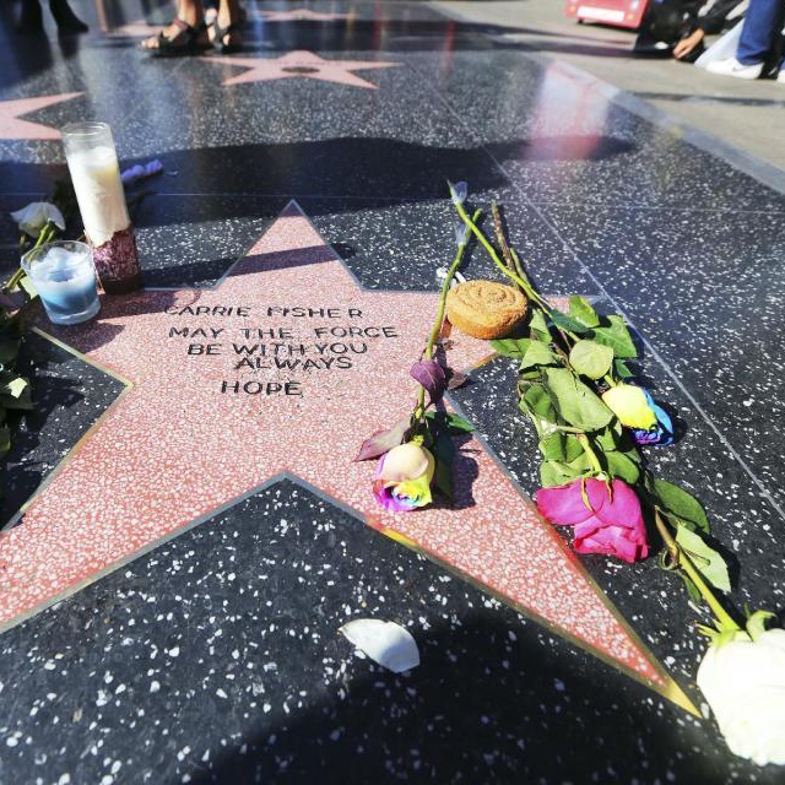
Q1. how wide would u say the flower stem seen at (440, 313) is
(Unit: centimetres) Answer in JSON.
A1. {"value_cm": 0.8}

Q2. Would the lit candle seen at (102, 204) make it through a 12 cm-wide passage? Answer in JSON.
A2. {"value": true}

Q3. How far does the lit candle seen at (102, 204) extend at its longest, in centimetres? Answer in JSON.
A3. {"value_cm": 19.3}

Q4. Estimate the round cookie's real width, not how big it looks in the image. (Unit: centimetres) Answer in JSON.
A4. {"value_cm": 8.7}

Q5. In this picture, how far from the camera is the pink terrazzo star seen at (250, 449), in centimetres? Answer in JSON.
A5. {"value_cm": 65.4}

